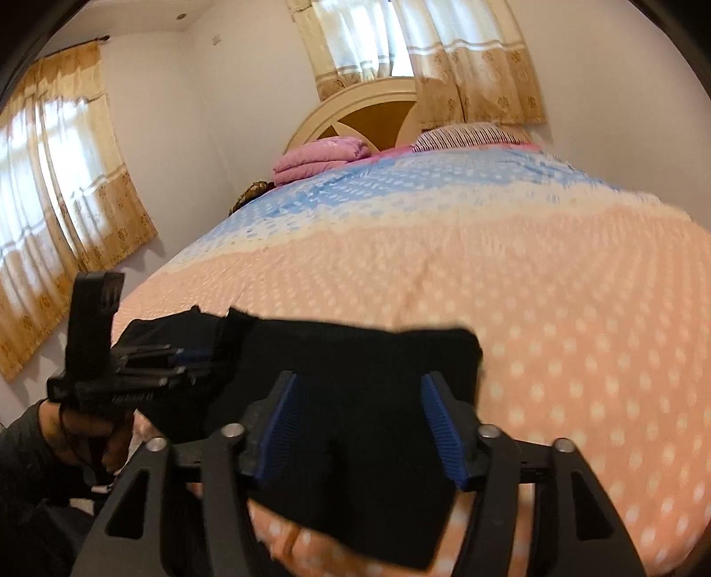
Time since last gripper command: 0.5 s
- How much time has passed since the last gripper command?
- The time since the last gripper command is 0.5 s.
- What's the distance to the dotted peach bedspread at (x=556, y=311) from the camera position?
- 16 cm
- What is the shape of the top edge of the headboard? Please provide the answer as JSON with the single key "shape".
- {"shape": "arched"}
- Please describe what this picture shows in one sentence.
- The picture shows a gripper in front of a black cloth item at the edge of a bed with a dotted bedspread, while a hand at the left holds a black device.
- Which of these is closer to the viewer: the spot at (x=301, y=270) or the headboard at (x=369, y=111)?
- The spot at (x=301, y=270)
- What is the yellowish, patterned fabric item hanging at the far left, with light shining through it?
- It is a curtain.
- How much is the distance from the dotted peach bedspread at (x=556, y=311) to the spot at (x=365, y=175)?
- 96 cm
